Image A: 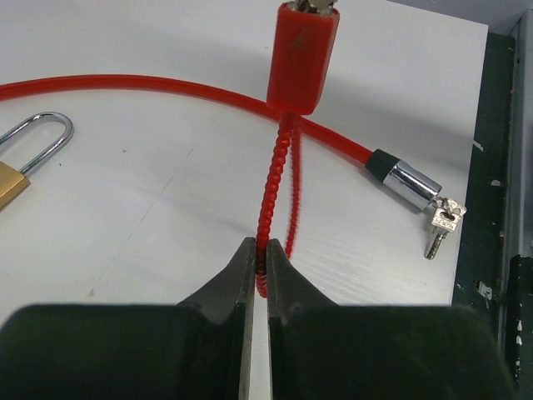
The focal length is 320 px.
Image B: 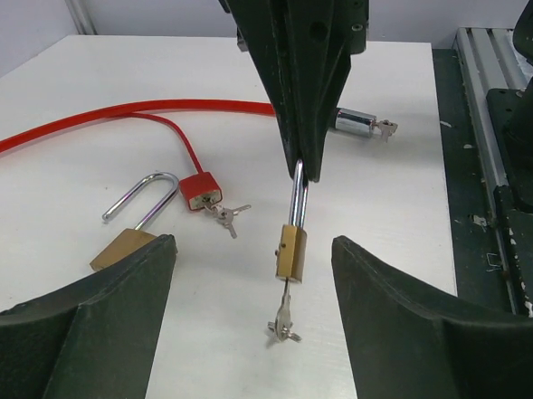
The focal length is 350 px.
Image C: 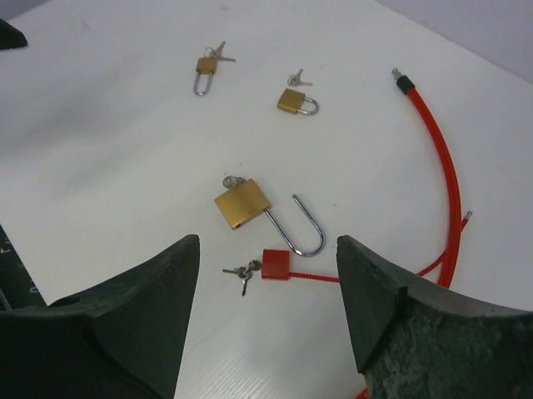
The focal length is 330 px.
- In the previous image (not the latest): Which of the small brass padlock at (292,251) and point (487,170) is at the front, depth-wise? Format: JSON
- {"result": "small brass padlock at (292,251)"}
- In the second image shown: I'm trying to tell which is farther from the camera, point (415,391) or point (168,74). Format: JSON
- {"result": "point (168,74)"}
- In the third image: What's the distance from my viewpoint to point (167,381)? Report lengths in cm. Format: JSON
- {"result_cm": 10.5}
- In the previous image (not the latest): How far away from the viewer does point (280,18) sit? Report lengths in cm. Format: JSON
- {"result_cm": 15.6}
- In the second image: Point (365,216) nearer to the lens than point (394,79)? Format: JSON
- {"result": true}
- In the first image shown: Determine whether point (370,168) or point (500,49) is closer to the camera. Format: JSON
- {"result": "point (370,168)"}
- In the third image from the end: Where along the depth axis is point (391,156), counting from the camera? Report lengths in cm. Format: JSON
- {"result_cm": 27.0}
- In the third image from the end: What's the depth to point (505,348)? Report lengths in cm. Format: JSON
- {"result_cm": 22.3}
